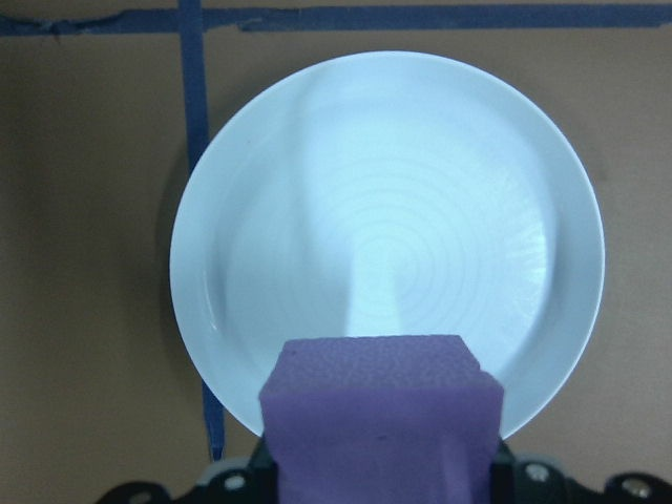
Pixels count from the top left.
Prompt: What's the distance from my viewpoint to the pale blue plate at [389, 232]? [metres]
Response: 0.23

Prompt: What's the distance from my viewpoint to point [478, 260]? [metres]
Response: 0.23

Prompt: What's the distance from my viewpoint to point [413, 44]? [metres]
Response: 0.22

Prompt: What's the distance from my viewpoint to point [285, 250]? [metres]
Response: 0.23

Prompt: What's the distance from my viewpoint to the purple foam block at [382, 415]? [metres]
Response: 0.12

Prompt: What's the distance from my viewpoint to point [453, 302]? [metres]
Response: 0.24

